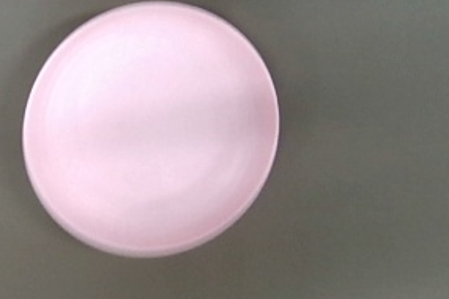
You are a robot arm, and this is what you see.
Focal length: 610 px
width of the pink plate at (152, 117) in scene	0.200 metres
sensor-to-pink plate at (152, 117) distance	0.488 metres
